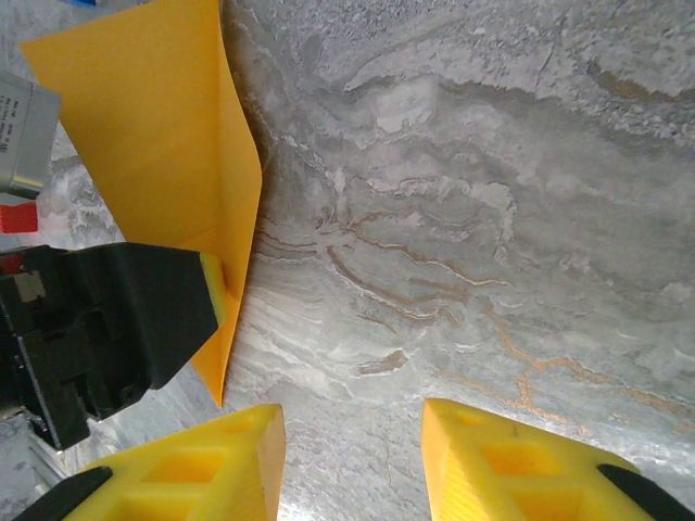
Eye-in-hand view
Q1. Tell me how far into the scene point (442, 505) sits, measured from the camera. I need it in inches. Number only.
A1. 3.0

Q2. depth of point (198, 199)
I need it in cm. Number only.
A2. 21.0

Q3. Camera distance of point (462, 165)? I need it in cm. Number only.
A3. 13.0

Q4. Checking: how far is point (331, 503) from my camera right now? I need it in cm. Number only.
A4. 18.9

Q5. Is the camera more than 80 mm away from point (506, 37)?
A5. yes

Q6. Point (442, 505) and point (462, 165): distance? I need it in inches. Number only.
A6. 3.6

